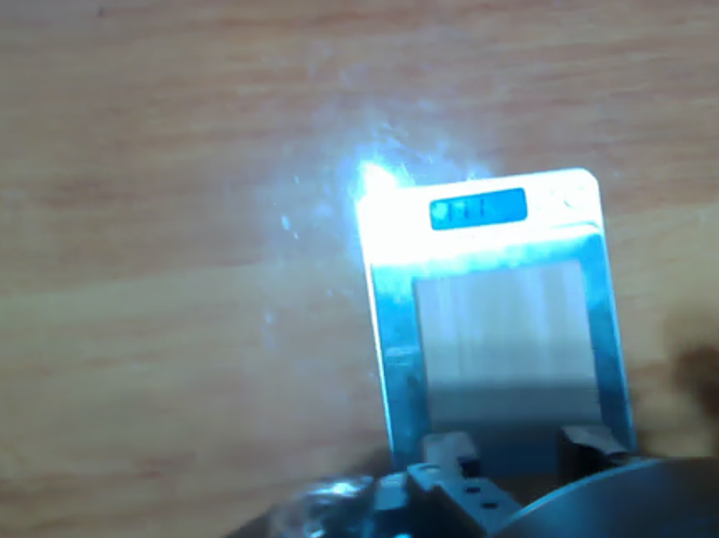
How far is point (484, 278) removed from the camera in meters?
0.33

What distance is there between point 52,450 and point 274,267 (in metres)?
0.13

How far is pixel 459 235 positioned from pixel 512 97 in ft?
0.23

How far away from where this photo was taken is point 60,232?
0.35 meters

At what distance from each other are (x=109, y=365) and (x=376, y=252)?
5.25 inches

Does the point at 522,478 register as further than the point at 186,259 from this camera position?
No

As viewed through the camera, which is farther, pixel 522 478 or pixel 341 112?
pixel 341 112

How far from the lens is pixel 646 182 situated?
0.34 metres

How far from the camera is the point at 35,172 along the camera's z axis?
1.167ft

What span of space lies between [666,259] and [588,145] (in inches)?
2.45

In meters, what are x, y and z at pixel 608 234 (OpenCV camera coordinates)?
(0.113, -0.016, 0.339)

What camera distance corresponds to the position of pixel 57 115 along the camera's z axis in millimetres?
356

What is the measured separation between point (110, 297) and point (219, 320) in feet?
0.17

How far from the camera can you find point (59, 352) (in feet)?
1.16

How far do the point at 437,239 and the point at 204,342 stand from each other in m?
0.12

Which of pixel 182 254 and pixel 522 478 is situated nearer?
pixel 522 478

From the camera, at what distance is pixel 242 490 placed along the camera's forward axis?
0.34 meters

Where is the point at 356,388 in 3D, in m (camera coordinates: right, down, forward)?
(-0.002, 0.055, 0.343)

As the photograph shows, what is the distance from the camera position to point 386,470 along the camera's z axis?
34.0cm

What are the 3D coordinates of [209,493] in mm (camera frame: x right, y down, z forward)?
(-68, 102, 345)

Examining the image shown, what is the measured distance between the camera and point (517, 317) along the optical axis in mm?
328
